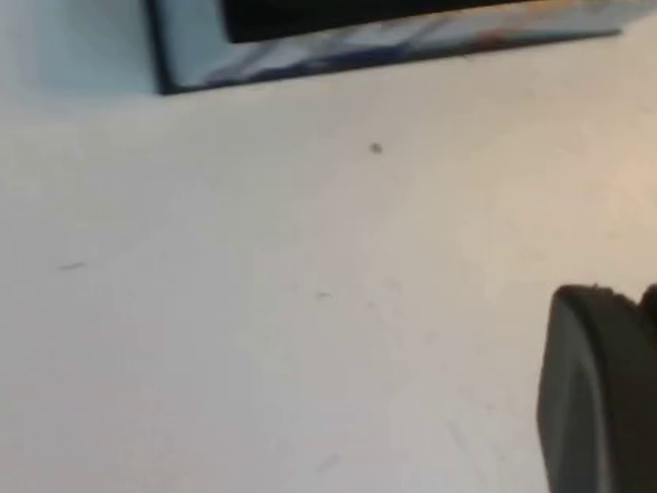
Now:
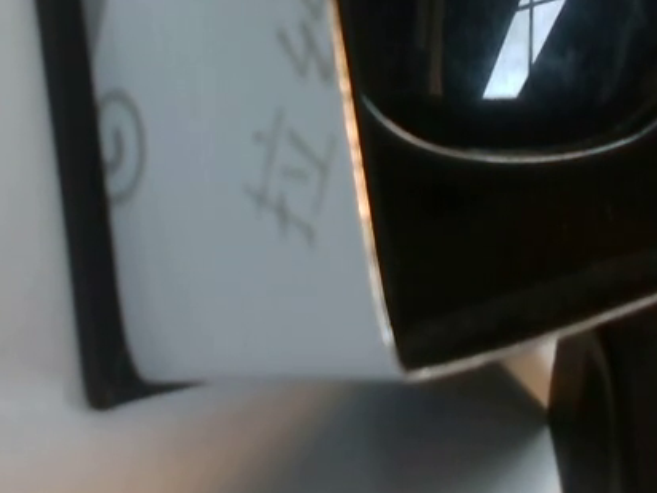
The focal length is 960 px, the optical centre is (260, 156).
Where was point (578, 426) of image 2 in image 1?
on the gripper
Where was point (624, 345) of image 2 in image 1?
on the gripper
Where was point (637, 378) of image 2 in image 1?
on the gripper
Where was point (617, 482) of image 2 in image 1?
on the gripper
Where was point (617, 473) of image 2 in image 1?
on the gripper
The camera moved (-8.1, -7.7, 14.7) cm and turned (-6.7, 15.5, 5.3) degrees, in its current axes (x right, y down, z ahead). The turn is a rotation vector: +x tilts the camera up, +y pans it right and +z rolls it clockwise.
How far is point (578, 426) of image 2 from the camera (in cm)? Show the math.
Match in image 1: it moves with the camera, so can't triangulate
Estimated depth ≈ 10.4 cm
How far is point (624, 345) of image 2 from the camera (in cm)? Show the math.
Match in image 1: it moves with the camera, so can't triangulate
Estimated depth ≈ 9.6 cm
